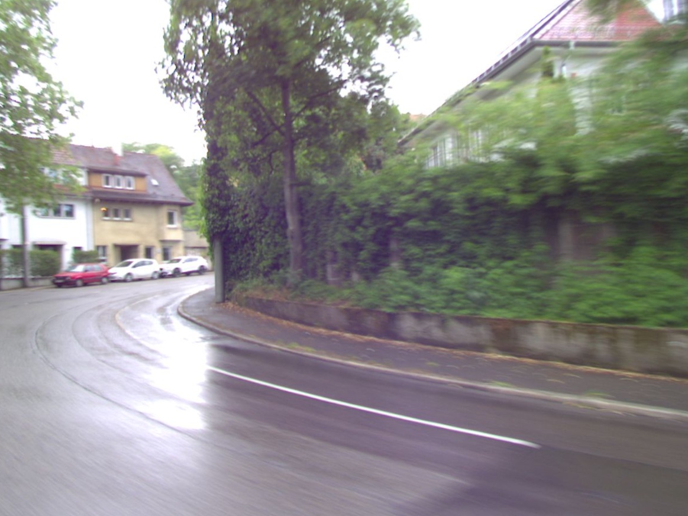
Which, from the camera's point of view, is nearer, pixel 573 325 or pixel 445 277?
pixel 573 325

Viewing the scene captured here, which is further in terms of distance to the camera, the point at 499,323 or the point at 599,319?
the point at 499,323

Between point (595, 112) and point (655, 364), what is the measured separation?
11.1ft

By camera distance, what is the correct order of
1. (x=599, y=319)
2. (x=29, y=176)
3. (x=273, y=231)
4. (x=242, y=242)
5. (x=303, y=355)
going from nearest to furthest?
(x=599, y=319), (x=303, y=355), (x=273, y=231), (x=242, y=242), (x=29, y=176)

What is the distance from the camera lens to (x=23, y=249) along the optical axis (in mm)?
38285

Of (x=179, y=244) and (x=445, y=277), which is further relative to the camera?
(x=179, y=244)

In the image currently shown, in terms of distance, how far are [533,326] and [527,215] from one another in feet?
6.61

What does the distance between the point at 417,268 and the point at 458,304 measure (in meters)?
1.43

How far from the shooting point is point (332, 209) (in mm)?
13427

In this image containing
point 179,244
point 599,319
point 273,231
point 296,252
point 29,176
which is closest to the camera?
point 599,319

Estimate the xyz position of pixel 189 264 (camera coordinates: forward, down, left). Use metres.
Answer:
(44.82, 0.45, 12.01)

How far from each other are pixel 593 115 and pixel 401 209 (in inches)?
149

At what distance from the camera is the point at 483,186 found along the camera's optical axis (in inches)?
409

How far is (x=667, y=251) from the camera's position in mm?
8910

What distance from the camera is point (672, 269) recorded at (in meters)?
8.87

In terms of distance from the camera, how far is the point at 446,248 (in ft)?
36.9

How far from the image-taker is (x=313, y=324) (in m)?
13.1

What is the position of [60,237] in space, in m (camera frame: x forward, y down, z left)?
(40.25, -1.42, 20.14)

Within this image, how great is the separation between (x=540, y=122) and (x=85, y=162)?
43209mm

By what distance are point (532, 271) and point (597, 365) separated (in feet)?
6.80

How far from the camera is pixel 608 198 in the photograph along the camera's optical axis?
940 cm

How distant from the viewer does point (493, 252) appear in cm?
1055

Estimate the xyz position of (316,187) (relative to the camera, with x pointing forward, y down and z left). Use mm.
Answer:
(14764, -1708, 702)
